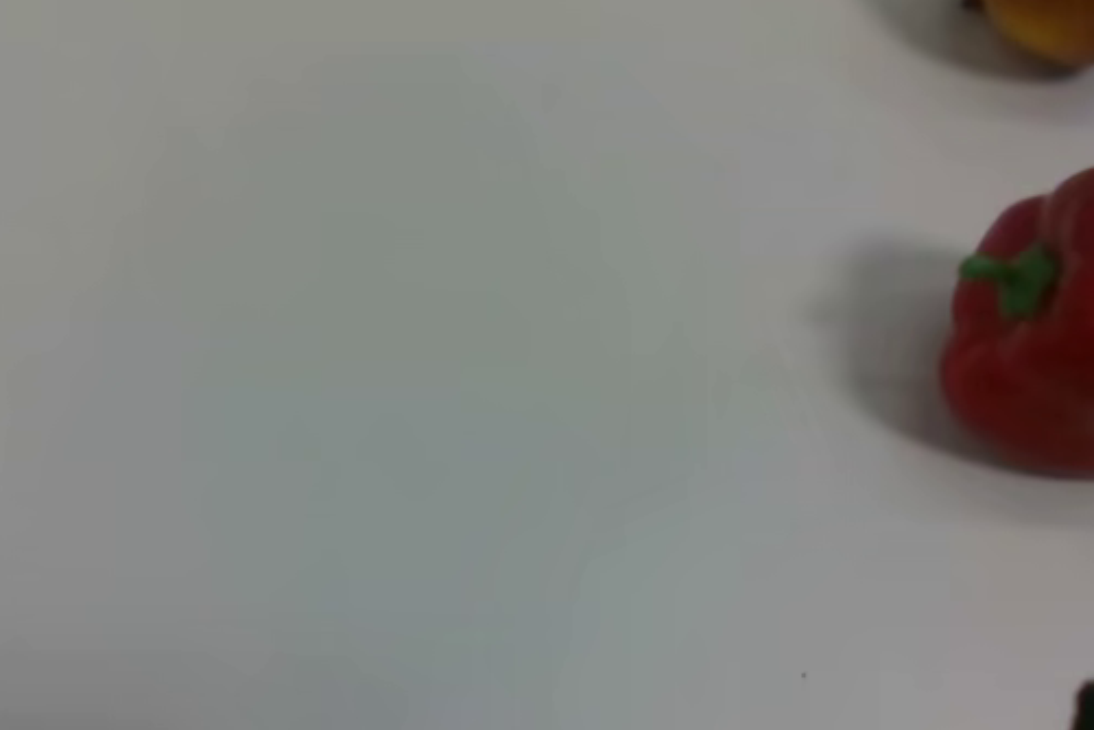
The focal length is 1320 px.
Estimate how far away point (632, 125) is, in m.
0.404
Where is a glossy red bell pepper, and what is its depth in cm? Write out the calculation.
Pixel: (1051, 361)
Opposite edges: (1049, 197), (1049, 471)
Size in pixels = 471 - 197 = 274 px
True size: about 6.9 cm
Depth = focal length * true size / size in pixels = 1320 * 6.9 / 274 = 33.2 cm
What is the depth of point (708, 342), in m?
0.369
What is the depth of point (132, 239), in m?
0.374
